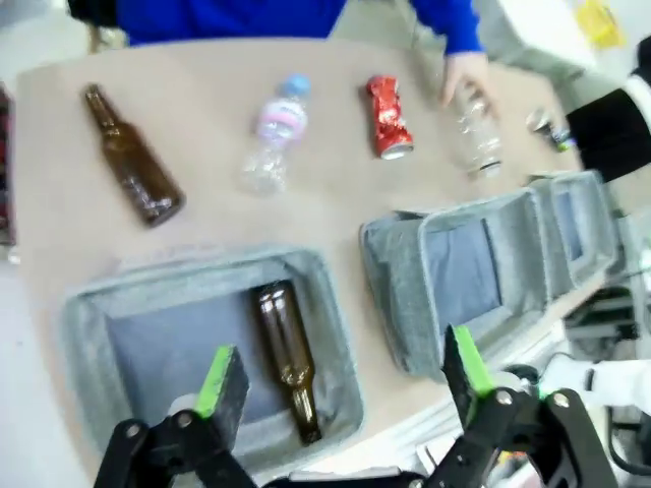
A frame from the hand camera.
Q: distance between the surface at 152,143 and the red can at 387,118?
[a] 0.21 m
[b] 0.33 m
-> [b] 0.33 m
Would you say the surface at 152,143 lies more than 0.8 m from where the camera is?
[a] No
[b] Yes
-> [a] No
Need depth of the surface at 173,121 from the camera.
[a] 0.20 m
[b] 0.10 m
[c] 0.42 m
-> [c] 0.42 m
